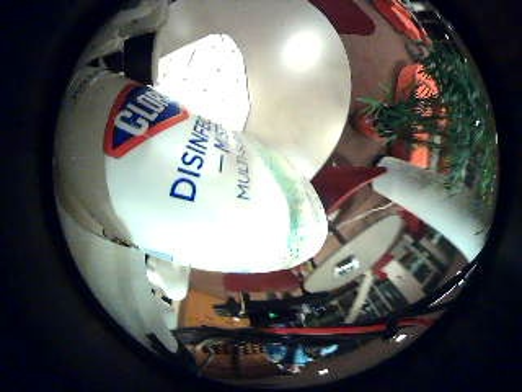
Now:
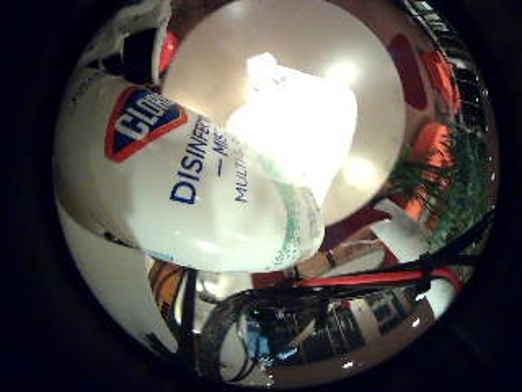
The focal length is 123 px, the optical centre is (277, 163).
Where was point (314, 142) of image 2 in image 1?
[200, 106]
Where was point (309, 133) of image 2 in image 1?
[191, 99]
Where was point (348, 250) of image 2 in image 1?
[365, 222]
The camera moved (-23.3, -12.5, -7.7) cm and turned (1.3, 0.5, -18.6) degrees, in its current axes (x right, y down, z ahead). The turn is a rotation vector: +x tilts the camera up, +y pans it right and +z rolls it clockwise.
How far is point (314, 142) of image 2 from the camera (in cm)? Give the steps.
Match in image 1: (200, 106)
Lens distortion: too large to triangulate
Depth by eye ≈ 32.4 cm
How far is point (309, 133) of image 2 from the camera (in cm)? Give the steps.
Match in image 1: (191, 99)
Lens distortion: too large to triangulate
Depth by eye ≈ 31.4 cm
